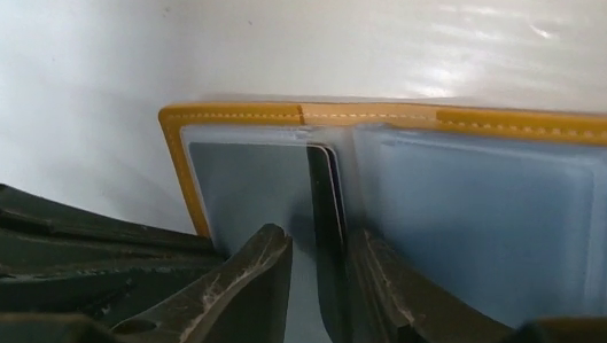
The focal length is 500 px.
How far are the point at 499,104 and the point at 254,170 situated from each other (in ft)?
0.260

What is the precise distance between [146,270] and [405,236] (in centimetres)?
8.1

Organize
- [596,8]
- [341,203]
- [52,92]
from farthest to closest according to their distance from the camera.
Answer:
[52,92], [341,203], [596,8]

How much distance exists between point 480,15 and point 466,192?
1.70 inches

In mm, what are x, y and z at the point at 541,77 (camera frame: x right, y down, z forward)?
(54, -21, 110)

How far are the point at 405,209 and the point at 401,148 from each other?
0.058ft

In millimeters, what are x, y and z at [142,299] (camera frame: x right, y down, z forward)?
(-52, 42, 162)

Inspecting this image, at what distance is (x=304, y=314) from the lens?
17.3 centimetres

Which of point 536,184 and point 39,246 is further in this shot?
point 39,246

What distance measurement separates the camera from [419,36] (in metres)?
0.123

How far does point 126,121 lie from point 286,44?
91mm

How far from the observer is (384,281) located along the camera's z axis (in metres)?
0.096

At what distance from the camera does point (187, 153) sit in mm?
179

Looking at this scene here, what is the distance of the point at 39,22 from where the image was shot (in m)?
0.218

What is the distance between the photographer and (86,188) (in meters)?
0.244

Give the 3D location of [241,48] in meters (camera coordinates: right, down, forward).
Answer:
(-0.019, -0.039, 0.158)

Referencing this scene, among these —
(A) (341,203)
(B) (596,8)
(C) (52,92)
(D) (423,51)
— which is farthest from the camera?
(C) (52,92)

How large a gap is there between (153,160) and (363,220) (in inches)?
3.92

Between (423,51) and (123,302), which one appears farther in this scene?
(123,302)

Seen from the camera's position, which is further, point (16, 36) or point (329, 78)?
point (16, 36)

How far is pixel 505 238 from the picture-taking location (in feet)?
0.402

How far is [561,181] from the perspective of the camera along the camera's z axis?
0.111m

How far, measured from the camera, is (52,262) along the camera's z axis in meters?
0.141
